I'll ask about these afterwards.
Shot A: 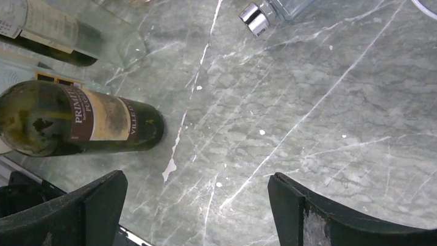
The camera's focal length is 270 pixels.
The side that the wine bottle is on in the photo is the left.
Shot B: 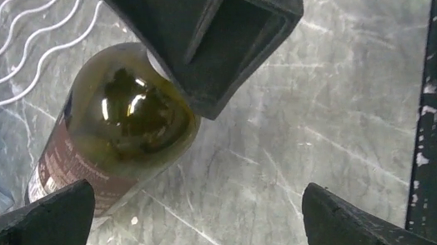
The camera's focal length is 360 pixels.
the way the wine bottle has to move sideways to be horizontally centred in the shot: right.
